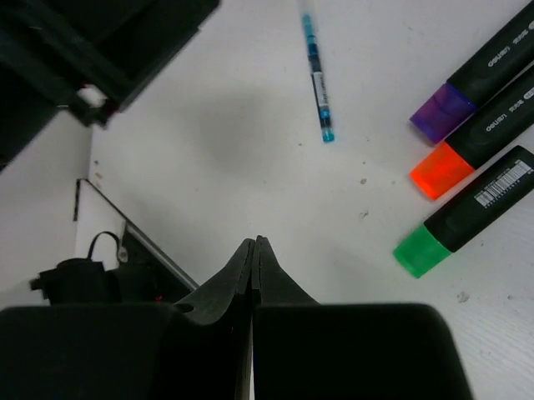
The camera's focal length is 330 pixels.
### how far ahead along the gripper direction is the white printed label @ <318, 75>
No need to be exact.
Roughly 18 cm

### Relative to my gripper, is the white printed label @ <318, 75> on the left or the right?
Right

